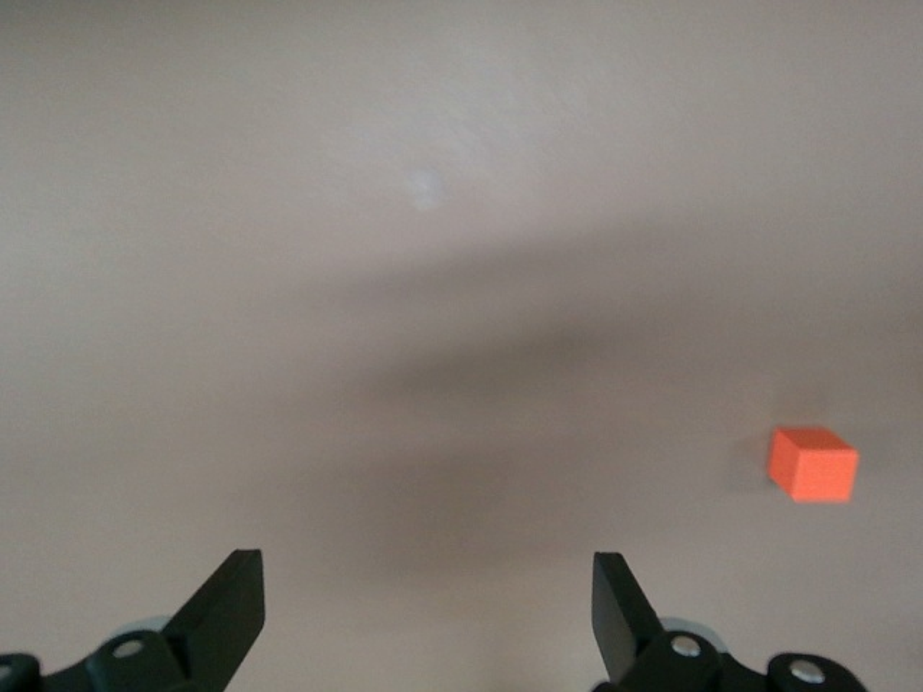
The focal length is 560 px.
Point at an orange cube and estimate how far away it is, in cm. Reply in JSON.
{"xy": [811, 463], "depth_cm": 48.1}
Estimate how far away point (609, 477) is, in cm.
54.5
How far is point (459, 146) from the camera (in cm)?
45.7
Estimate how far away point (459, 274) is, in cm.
48.9
